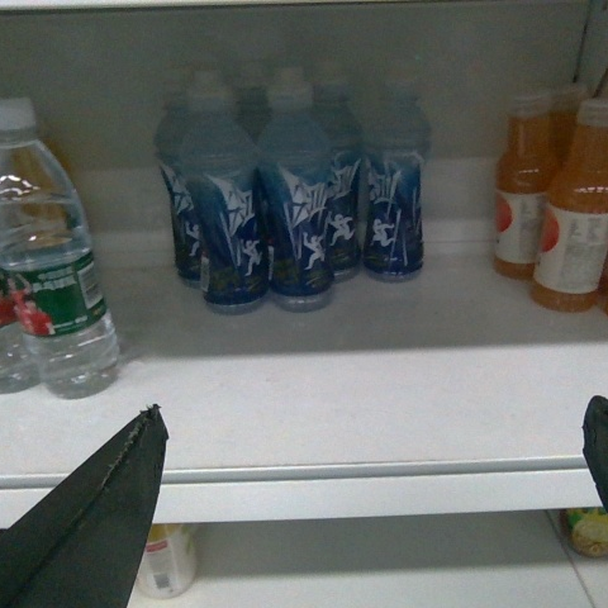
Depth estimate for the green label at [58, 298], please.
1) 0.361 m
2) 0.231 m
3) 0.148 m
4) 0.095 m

1)

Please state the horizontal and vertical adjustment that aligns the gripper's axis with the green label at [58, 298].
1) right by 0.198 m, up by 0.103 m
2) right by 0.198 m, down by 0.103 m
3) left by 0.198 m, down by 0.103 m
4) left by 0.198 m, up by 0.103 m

3)

